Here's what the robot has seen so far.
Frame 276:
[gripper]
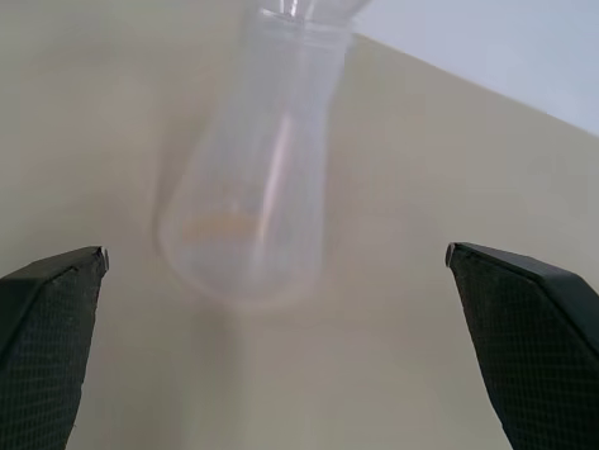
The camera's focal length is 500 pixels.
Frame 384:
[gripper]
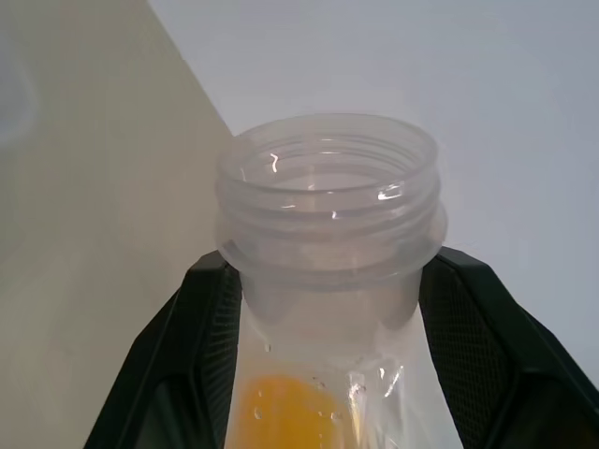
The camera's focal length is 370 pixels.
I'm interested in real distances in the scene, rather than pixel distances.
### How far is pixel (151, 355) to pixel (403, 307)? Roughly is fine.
56 mm.

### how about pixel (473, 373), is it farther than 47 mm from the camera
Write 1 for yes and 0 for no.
1

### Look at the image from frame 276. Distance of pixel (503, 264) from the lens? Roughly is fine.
86 mm.

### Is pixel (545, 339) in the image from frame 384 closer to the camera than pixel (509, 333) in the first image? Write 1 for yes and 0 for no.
1

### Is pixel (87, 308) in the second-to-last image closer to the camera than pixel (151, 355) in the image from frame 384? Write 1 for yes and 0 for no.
0

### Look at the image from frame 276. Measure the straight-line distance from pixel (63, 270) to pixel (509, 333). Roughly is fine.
72 mm.

